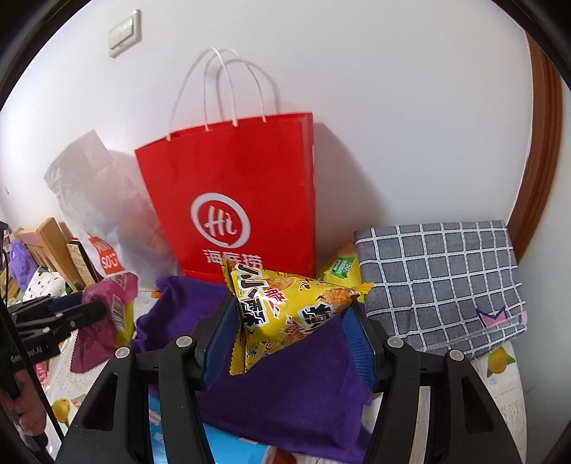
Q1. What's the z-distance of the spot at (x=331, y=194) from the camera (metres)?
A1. 0.349 metres

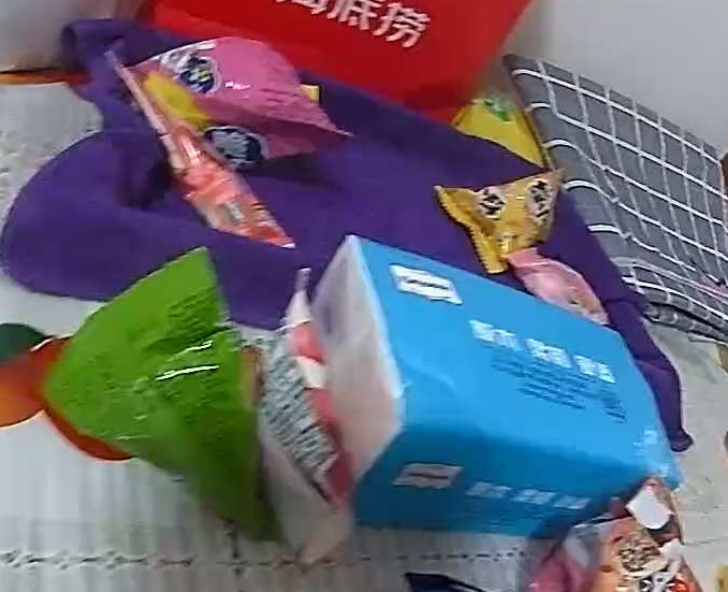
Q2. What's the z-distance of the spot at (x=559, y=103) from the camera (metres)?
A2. 0.545 metres

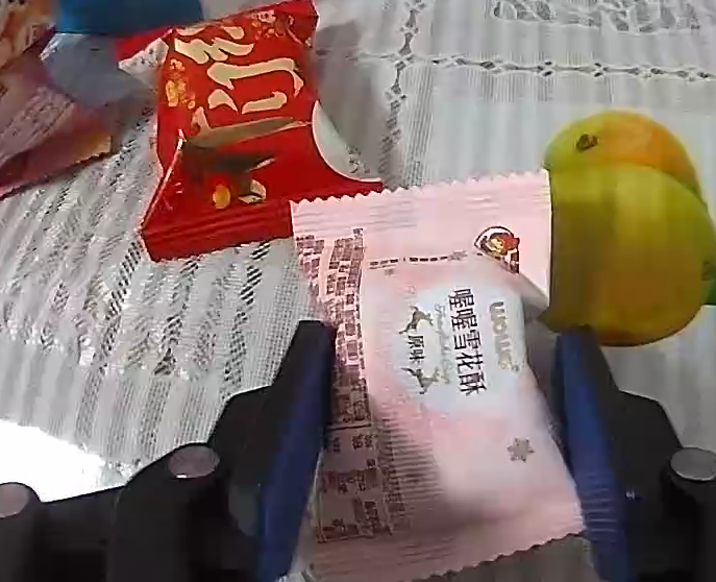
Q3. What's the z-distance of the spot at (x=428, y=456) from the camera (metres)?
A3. 0.103 metres

